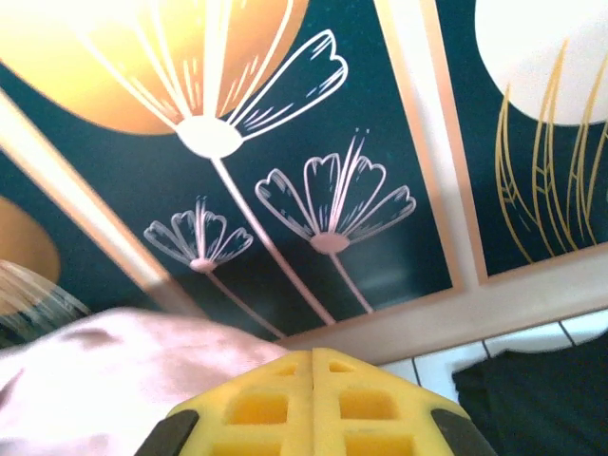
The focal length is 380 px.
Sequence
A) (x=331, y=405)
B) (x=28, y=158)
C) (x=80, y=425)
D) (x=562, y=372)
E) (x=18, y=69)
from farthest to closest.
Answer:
(x=562, y=372) → (x=28, y=158) → (x=18, y=69) → (x=80, y=425) → (x=331, y=405)

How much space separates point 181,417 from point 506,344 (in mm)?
543

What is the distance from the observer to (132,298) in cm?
46.9

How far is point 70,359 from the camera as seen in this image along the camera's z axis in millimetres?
294

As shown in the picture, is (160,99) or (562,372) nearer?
(160,99)

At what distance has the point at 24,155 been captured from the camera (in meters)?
0.35

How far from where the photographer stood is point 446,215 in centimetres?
40.1

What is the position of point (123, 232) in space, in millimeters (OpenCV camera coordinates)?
(-195, 0, 406)

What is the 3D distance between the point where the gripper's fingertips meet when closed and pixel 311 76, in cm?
27.3

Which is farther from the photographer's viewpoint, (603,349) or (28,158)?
(603,349)

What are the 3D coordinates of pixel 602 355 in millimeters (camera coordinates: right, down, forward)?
(337, 140, 419)

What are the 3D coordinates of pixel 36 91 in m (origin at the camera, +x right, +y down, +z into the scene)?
(-0.226, -0.119, 0.314)

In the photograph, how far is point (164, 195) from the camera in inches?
14.90

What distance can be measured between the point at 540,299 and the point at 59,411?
0.54m

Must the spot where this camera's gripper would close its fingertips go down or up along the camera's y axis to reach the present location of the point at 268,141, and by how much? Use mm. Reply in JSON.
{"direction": "up", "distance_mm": 118}

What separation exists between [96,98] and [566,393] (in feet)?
1.81

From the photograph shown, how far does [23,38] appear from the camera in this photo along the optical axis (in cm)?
29.0

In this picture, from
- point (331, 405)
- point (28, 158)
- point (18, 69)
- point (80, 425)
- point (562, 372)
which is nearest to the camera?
point (331, 405)

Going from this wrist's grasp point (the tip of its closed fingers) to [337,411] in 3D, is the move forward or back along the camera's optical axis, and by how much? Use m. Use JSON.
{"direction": "back", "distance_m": 0.027}

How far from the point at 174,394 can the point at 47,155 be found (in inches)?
10.06

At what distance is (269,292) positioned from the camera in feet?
1.53

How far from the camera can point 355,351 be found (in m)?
0.54

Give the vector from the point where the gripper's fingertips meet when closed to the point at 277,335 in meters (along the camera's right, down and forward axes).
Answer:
(-0.038, 0.109, 0.426)

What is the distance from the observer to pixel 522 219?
0.41 metres

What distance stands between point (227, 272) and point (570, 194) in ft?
1.26

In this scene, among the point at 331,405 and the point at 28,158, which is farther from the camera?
the point at 28,158

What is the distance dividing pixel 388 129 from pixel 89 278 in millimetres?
379
